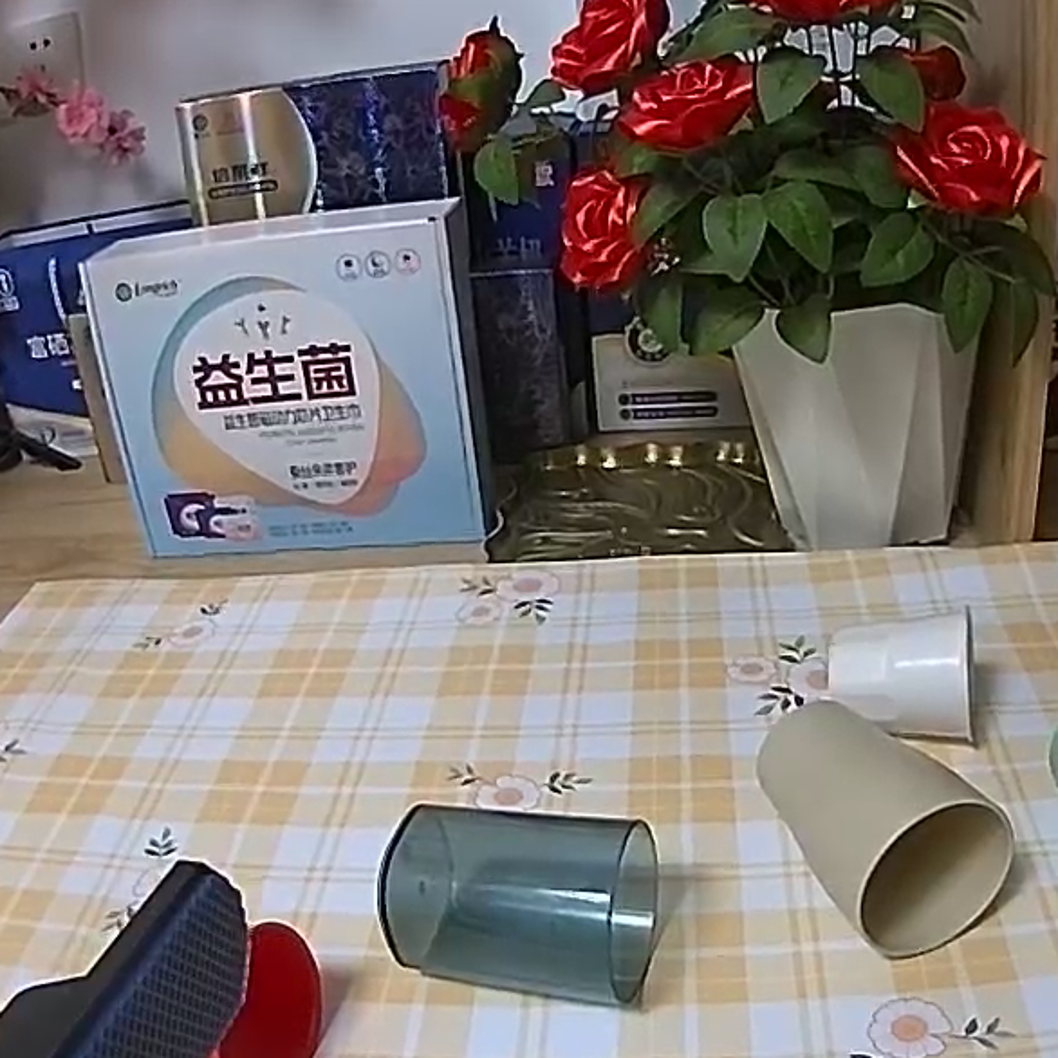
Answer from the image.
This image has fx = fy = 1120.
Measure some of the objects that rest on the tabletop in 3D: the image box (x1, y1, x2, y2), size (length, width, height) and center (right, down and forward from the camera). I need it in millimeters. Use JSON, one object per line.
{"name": "teal transparent cup", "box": [377, 805, 664, 1007], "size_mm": [95, 54, 69], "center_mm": [-5, 145, 398]}
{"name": "beige cup", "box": [756, 701, 1013, 959], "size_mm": [86, 81, 71], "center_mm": [140, 116, 421]}

